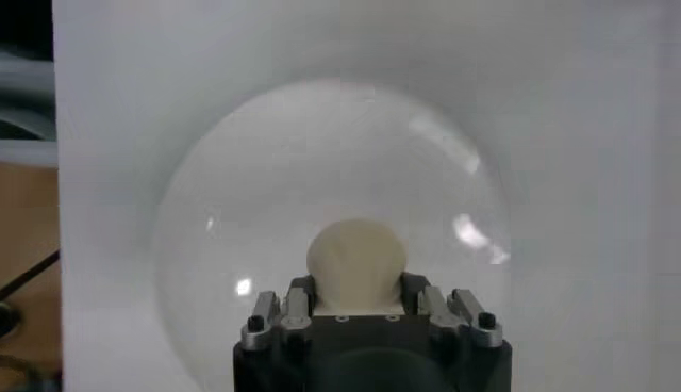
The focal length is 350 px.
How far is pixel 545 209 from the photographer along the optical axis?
34.7cm

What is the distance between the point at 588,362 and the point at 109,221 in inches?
19.10

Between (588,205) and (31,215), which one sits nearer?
(588,205)

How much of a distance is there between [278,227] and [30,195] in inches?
37.72

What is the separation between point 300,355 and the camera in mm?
141

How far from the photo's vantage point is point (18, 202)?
89.8 centimetres

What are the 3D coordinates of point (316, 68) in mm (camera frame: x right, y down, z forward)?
(-24, -120, 314)

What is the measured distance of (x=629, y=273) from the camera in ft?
1.190

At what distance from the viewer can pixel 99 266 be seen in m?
0.297

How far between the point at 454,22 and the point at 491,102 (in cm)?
8.2

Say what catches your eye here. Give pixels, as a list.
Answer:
- small round cream-white dough bun [356,258]

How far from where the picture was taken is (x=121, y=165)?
29.6cm

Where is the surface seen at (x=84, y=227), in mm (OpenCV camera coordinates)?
(-220, 21, 294)

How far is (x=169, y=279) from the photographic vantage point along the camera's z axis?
295 millimetres

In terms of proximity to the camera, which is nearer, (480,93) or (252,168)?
(252,168)

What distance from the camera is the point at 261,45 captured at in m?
0.307

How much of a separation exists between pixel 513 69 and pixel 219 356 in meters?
0.382
